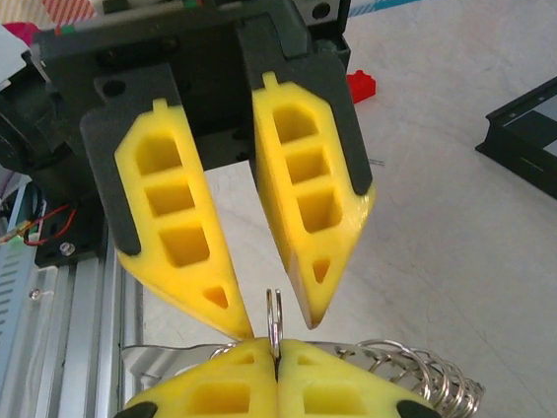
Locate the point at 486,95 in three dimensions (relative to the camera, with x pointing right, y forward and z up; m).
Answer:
(0.246, 0.462, 0.135)

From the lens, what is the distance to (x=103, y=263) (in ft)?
1.227

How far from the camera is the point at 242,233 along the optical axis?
1.225 feet

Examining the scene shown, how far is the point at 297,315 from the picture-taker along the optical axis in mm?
311

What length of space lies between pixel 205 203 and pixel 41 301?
335mm

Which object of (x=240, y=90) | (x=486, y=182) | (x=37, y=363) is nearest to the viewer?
(x=240, y=90)

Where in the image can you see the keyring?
[273, 312]

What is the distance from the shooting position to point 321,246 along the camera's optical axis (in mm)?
99

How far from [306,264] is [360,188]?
2.4cm

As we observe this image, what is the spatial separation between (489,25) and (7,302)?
2.271 ft

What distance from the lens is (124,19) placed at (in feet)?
0.350

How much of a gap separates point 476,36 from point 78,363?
0.622 m

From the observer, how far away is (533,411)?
249mm

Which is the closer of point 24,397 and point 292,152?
point 292,152

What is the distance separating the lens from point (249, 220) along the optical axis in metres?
0.383

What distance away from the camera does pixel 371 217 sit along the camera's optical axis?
0.367 metres

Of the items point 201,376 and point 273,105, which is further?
point 273,105

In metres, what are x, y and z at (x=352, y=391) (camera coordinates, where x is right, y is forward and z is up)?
(0.013, 0.070, -0.033)
